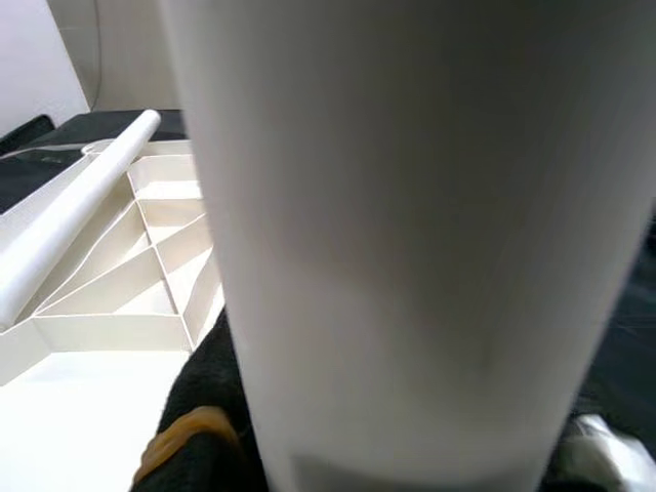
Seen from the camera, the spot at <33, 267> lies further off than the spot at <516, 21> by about 11.4 inches.
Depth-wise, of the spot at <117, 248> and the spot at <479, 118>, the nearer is the spot at <479, 118>.
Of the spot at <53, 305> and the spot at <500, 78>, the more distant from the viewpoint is the spot at <53, 305>.
